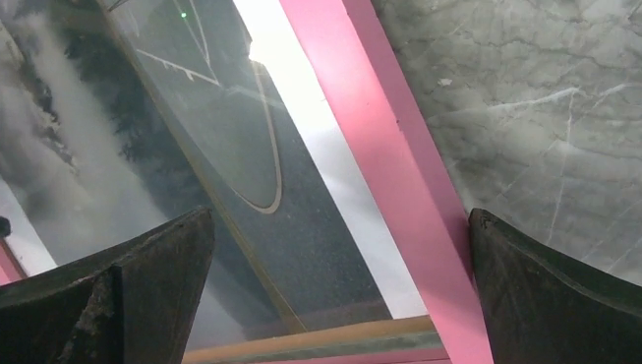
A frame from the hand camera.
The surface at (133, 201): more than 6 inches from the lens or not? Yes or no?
yes

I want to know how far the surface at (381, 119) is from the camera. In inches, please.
From where the picture was taken, the surface at (381, 119) is about 5.3 inches away.

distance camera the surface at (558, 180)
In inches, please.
Looking through the camera, the surface at (558, 180) is about 6.2 inches away.

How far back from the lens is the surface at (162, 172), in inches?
The estimated depth of the surface at (162, 172) from the camera is 9.7 inches.

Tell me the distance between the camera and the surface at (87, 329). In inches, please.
Looking through the camera, the surface at (87, 329) is about 3.3 inches away.

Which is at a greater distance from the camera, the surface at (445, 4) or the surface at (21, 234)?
Between the surface at (445, 4) and the surface at (21, 234), the more distant from the lens is the surface at (21, 234).

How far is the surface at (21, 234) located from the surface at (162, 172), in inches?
The direct distance between the surface at (21, 234) and the surface at (162, 172) works out to 6.2 inches.

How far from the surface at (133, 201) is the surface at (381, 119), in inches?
The distance separating the surface at (381, 119) and the surface at (133, 201) is roughly 7.4 inches.

